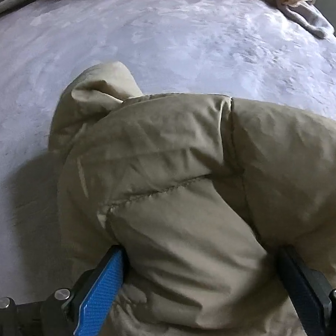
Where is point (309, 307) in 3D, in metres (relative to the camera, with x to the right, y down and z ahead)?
(0.054, 0.055, 0.065)

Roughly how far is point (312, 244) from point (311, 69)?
380 millimetres

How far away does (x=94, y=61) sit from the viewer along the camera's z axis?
0.957 feet

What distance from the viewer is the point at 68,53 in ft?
0.972

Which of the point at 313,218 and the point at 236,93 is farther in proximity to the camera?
the point at 236,93

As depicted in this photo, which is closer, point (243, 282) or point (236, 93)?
point (243, 282)

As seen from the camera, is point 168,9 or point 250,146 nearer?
point 250,146

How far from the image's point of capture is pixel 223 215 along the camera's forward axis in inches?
4.20

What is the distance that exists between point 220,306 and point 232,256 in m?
0.026

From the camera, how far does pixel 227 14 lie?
0.367 m

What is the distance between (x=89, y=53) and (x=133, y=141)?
0.866ft

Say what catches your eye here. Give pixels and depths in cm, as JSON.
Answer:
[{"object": "large khaki puffer jacket", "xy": [201, 171], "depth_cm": 11.2}, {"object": "lilac bed cover", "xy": [164, 38], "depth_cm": 32.0}]

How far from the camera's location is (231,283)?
0.097m

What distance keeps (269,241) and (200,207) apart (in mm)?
44

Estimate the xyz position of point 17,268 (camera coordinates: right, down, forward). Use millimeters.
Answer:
(-149, 90, 168)

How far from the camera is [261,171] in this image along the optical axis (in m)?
0.106

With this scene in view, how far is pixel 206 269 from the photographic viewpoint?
0.318 ft

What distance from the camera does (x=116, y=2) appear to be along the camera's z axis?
1.218ft
